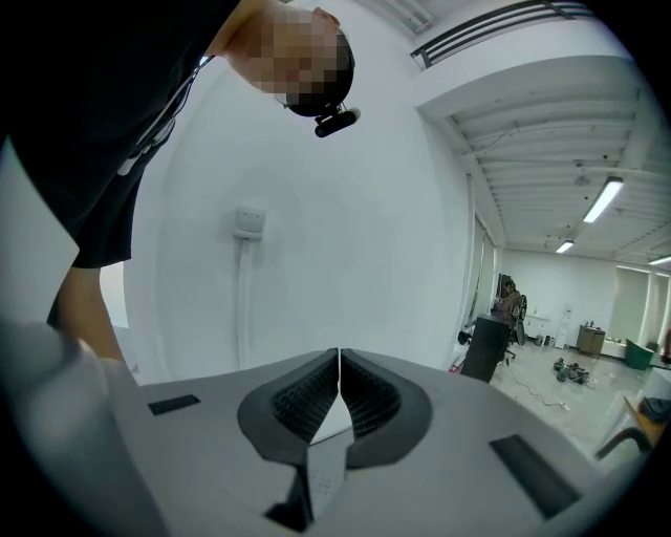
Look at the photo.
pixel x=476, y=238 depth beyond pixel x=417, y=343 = 1.21 metres
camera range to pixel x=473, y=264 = 2.29 metres
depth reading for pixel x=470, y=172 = 1.34 metres
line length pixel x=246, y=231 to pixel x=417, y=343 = 1.21 metres
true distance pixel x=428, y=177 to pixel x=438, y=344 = 1.41 metres
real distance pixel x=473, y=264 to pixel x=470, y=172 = 1.63 metres
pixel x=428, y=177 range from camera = 0.87 metres
